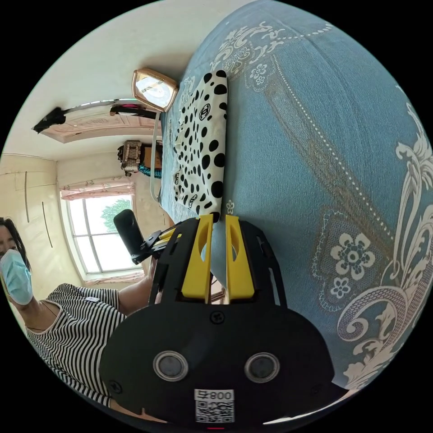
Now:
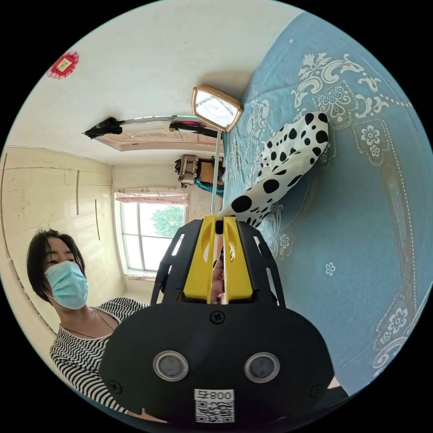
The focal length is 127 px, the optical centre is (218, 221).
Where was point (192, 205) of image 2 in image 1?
[139, 194]
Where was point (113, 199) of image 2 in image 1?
[59, 198]
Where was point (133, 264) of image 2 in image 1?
[90, 267]
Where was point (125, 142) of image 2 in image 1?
[69, 132]
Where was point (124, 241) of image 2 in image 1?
[76, 244]
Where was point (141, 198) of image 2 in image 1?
[86, 193]
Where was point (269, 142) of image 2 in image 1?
[183, 108]
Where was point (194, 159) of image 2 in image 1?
[137, 144]
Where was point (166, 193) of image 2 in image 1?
[111, 184]
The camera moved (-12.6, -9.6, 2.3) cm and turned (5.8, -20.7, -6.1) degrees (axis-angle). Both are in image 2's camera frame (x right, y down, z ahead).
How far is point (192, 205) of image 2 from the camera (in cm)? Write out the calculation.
In image 1: (139, 194)
Lens distortion: too large to triangulate
Depth ≈ 373.7 cm
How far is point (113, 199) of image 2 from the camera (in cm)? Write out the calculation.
In image 1: (59, 198)
Lens distortion: too large to triangulate
Depth ≈ 336.2 cm
